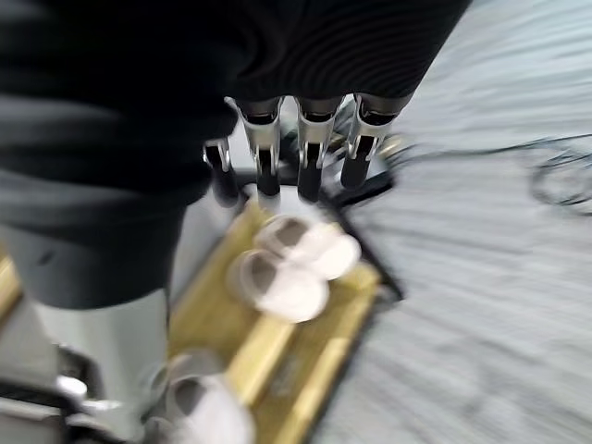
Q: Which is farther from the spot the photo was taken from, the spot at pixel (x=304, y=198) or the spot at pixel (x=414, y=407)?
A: the spot at pixel (x=414, y=407)
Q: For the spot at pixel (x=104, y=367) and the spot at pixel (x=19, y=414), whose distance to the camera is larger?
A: the spot at pixel (x=19, y=414)
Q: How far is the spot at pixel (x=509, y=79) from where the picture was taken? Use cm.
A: 101.2 cm
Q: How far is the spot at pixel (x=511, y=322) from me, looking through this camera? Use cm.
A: 59.2 cm
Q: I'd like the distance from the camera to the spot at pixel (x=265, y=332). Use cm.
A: 54.2 cm
